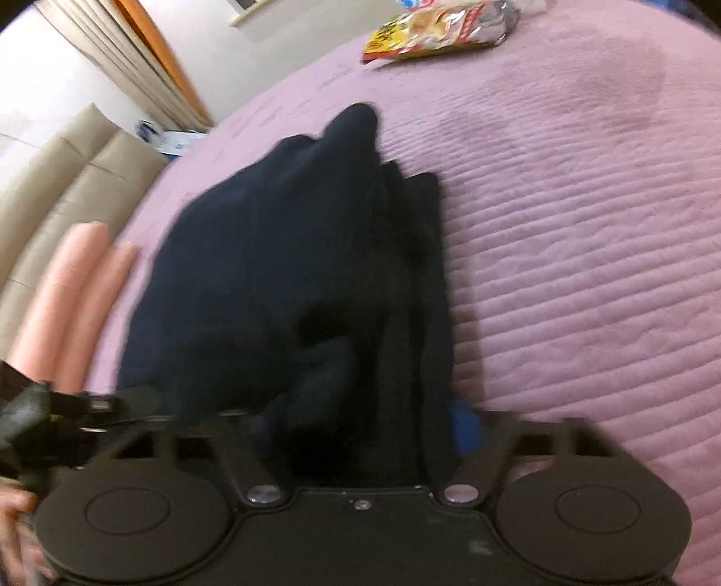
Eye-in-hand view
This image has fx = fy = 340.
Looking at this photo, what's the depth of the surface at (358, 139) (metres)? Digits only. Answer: 0.165
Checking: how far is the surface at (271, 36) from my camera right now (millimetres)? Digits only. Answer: 1219
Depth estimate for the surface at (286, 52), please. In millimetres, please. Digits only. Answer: 1304
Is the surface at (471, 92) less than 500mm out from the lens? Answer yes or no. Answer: Yes.
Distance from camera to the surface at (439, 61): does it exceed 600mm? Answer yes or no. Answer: No.
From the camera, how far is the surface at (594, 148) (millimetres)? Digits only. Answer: 180
